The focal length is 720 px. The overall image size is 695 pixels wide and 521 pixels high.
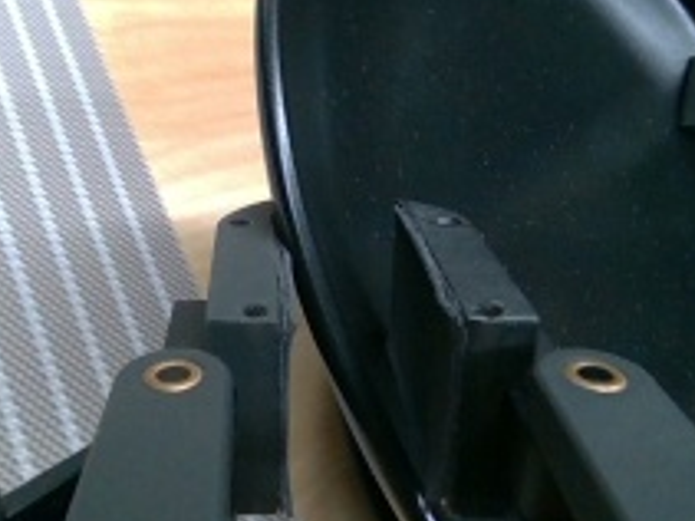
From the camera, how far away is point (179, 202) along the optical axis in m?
0.23

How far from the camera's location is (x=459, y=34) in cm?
18.4

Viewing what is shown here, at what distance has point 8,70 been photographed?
8.26 inches

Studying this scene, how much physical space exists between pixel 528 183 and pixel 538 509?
0.402 feet

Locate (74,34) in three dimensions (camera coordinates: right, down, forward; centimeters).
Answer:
(-9.3, -7.7, 23.1)

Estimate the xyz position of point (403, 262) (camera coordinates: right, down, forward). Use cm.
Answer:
(0.7, 0.0, 9.8)

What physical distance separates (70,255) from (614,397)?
0.16 meters

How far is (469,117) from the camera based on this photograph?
17.9 cm

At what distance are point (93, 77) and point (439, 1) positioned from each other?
11.7 centimetres

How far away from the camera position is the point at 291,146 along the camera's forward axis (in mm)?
100

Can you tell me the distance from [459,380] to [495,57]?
0.439 ft

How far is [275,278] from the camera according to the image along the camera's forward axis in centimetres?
8.5

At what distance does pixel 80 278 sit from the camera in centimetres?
19.3

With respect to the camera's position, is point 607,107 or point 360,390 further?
point 607,107

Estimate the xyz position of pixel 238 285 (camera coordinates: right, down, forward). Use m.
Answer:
(-0.013, 0.003, 0.083)

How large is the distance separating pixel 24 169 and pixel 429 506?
0.16 m

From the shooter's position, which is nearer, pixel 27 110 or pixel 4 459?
pixel 4 459

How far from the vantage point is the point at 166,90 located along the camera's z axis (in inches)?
9.61

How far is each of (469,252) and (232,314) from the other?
32 mm

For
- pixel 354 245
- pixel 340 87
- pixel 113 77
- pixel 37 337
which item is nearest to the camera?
pixel 354 245

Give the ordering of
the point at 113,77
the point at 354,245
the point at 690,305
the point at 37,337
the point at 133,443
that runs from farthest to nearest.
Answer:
1. the point at 113,77
2. the point at 690,305
3. the point at 37,337
4. the point at 354,245
5. the point at 133,443

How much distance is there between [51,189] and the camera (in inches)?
7.89

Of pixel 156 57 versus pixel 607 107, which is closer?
pixel 607 107
